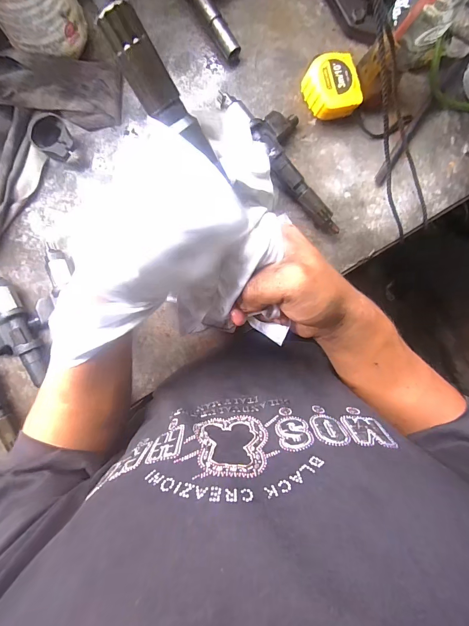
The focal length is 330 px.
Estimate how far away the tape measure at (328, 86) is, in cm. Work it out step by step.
Edge pixels: (331, 52), (331, 120)
Actual size ≈ 8.2 cm
Size in pixels = 120 - 52 = 68 px
Distance from the camera = focal length * actual size / size in pixels = 330 * 8.2 / 68 = 39.8 cm
